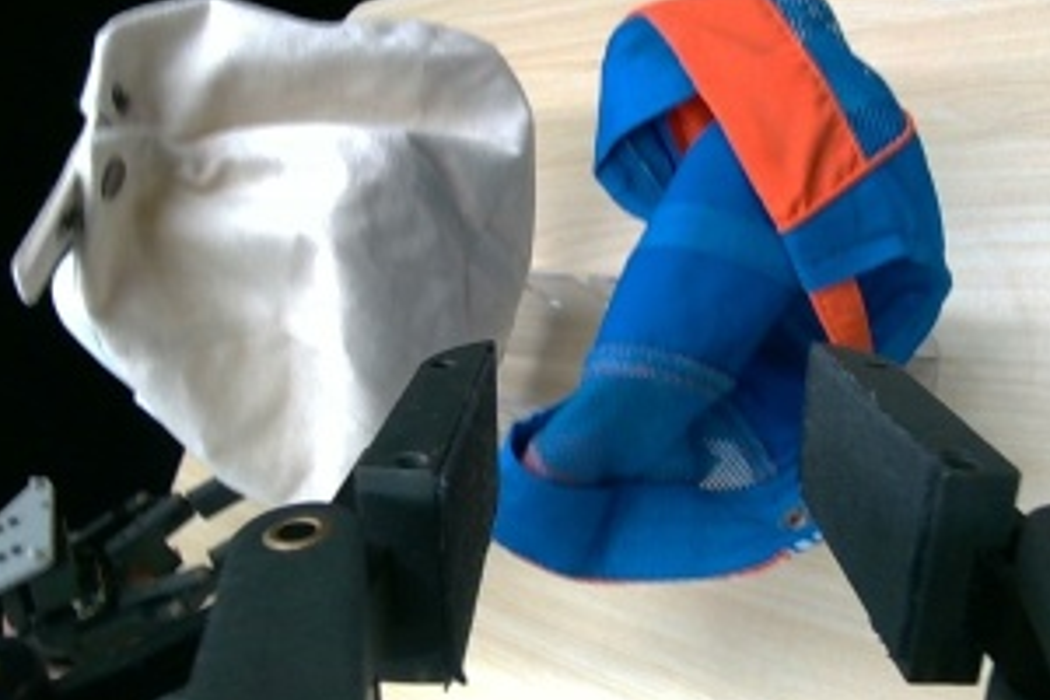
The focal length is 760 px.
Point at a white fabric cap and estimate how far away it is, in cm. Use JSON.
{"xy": [299, 250], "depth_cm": 24.9}
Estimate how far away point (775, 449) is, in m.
0.254
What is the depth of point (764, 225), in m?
0.207
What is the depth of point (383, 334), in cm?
25.6
